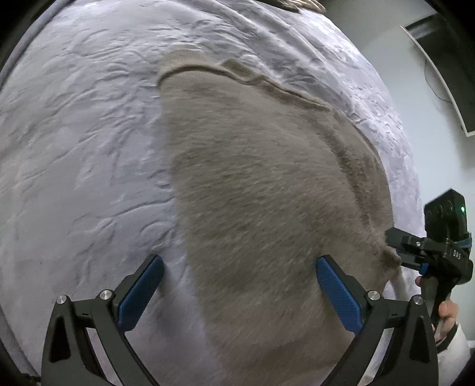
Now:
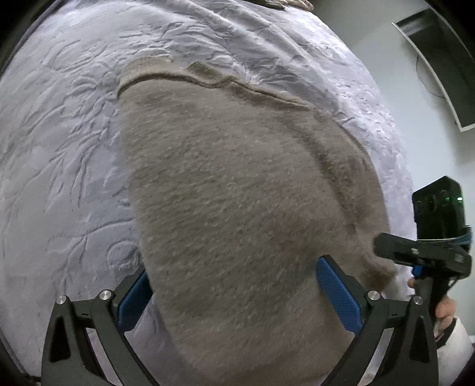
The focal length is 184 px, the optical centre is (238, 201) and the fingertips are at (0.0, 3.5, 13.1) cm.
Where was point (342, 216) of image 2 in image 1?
[358, 207]
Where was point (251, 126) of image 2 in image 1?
[283, 121]
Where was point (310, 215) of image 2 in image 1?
[333, 203]
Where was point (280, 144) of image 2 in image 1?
[307, 139]
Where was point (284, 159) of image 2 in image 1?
[312, 152]
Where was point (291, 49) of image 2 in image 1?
[310, 52]
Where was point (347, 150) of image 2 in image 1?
[362, 148]
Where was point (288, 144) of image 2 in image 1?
[313, 139]
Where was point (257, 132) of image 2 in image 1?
[288, 127]
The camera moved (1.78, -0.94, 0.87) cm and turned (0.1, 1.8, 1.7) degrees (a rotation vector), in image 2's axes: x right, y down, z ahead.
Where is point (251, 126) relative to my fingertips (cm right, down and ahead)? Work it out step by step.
Same point in image 1: (283, 121)
Lens distortion: too large to triangulate
Depth ≈ 11.6 cm
Right of the camera ≈ 0.9 cm
Down from the camera ≈ -5.0 cm
Offset = (right, down, depth) - fingertips = (0.9, -5.0, 11.6) - (0.0, 3.5, 13.1) = (0.9, -8.5, -1.5) cm
Between the fingers? no
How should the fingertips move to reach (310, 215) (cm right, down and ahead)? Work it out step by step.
Same point in image 1: (333, 203)
Lens distortion: too large to triangulate
Depth ≈ 11.3 cm
Right of the camera ≈ 4.6 cm
Down from the camera ≈ 0.9 cm
Offset = (right, down, depth) - fingertips = (4.6, 0.9, 11.3) - (0.0, 3.5, 13.1) = (4.6, -2.6, -1.8) cm
Between the fingers? no
